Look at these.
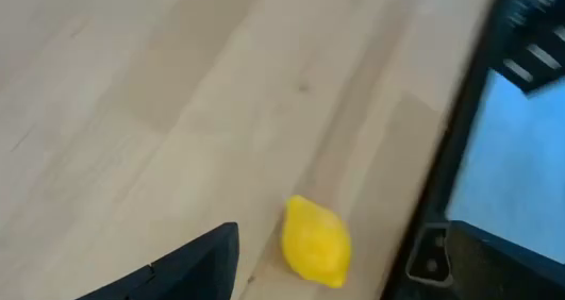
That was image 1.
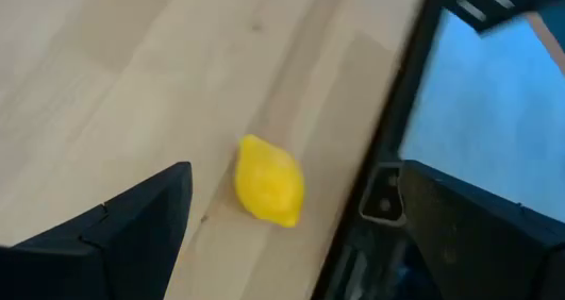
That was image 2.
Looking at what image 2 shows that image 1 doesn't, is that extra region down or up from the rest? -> Down.
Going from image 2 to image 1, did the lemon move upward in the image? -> No.
